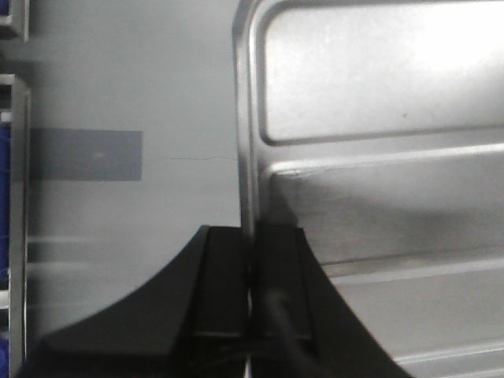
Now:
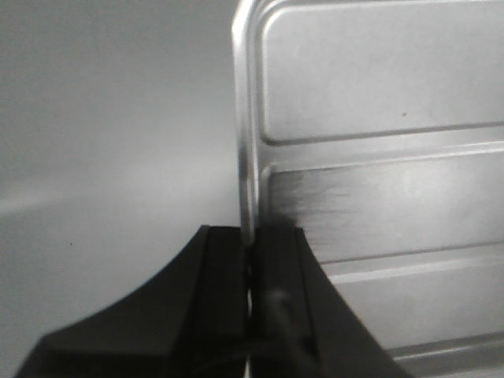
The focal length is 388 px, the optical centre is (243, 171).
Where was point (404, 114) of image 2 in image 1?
[405, 115]
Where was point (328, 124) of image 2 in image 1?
[327, 124]
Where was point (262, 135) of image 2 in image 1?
[263, 135]
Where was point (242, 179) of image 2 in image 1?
[243, 180]
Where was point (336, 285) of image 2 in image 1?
[337, 286]
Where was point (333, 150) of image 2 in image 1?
[332, 150]
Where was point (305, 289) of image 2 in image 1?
on the gripper
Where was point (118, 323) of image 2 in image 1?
on the gripper
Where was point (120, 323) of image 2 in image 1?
on the gripper
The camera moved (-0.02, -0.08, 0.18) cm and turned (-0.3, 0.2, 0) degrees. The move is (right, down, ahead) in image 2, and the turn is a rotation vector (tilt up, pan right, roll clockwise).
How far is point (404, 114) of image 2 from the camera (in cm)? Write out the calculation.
Same point in image 1: (405, 115)
Lens distortion: small
Corrected for the turn = (405, 115) rotated by (0.3, -0.2, 0) degrees = (404, 113)
Disparity in y = 113 - 114 = -1 px, too small to triangulate
Depth by eye ≈ 11.5 cm
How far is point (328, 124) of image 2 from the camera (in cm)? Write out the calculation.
Same point in image 1: (327, 124)
Lens distortion: small
Corrected for the turn = (327, 124) rotated by (0.3, -0.2, 0) degrees = (326, 122)
Disparity in x = 326 - 328 = -2 px, too small to triangulate
Depth by eye ≈ 11.5 cm
